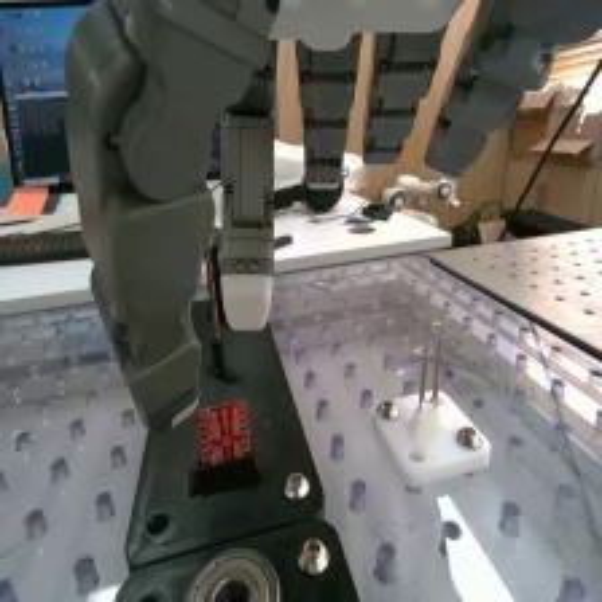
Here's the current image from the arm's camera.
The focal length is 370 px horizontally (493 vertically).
Operator: Set down on a tray, which would leave more free space on it, the white block near (434, 442) or the small red pcb board near (224, 431)?
A: the small red pcb board
B: the white block
Robot: A
Operator: If the robot turned its wrist camera as little as possible so that the black base plate near (167, 490) ended up dead centre, would it turn left or right?
A: right
B: left
Robot: B
Operator: Would the right arm have the shorter reach to the black base plate near (167, 490), if arms stood at the photo's left and right edges?
A: yes
B: no
Robot: B
Operator: If a camera's view just spans the small red pcb board near (224, 431), would the white block near (434, 442) at that same distance fit inside it too?
A: no
B: yes
Robot: A
Operator: Bucketing x into two bins where bin 0 is the left half, which does the white block near (434, 442) fall in, column 0 or column 1?
A: column 1
B: column 0
Robot: A
